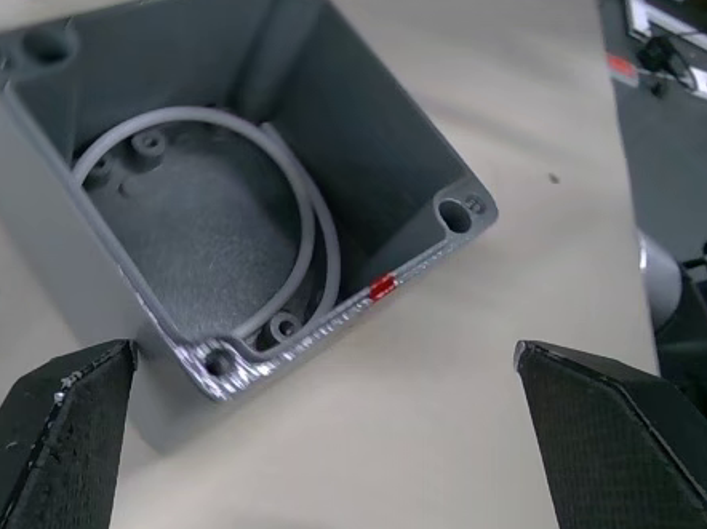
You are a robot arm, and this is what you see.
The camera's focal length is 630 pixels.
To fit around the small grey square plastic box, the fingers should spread 83 millimeters.
